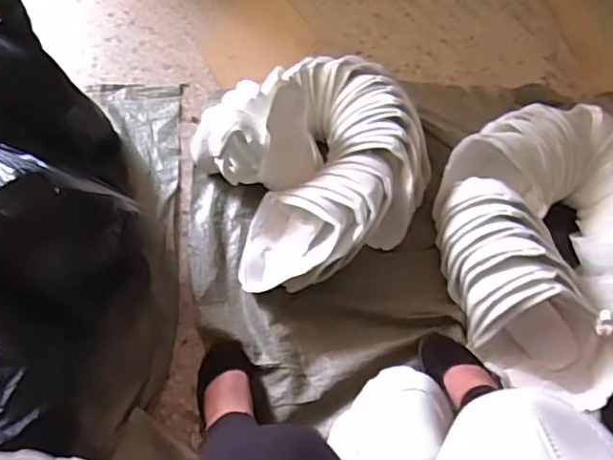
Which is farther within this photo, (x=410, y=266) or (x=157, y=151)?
(x=157, y=151)

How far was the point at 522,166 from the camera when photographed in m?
1.010

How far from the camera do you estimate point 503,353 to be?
916mm

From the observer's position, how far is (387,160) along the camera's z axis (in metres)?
1.046

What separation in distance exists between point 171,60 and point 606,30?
4.056 ft

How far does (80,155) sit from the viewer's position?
114.8cm

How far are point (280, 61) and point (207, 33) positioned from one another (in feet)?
0.828

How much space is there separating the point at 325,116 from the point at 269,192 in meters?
0.247

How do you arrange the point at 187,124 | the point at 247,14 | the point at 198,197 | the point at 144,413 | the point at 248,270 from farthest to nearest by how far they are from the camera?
the point at 247,14 → the point at 187,124 → the point at 198,197 → the point at 248,270 → the point at 144,413

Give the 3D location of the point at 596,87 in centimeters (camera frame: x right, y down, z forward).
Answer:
(73.1, -35.9, 141.4)

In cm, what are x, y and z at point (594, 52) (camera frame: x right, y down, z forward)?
(78.9, -48.4, 153.6)

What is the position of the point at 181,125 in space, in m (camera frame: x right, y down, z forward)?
(-0.299, -0.249, 1.336)

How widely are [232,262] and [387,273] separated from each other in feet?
0.968

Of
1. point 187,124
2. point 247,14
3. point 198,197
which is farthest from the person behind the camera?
point 247,14

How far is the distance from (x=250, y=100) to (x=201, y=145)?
0.451 feet

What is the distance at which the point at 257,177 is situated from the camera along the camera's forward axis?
1070 mm

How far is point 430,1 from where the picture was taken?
5.283 ft

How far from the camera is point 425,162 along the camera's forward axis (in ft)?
3.642

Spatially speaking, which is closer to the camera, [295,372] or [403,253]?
[295,372]

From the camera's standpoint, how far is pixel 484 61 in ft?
4.728

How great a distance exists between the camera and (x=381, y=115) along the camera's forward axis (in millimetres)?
1100

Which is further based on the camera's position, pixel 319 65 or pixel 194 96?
pixel 194 96

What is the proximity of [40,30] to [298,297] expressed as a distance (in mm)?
1298
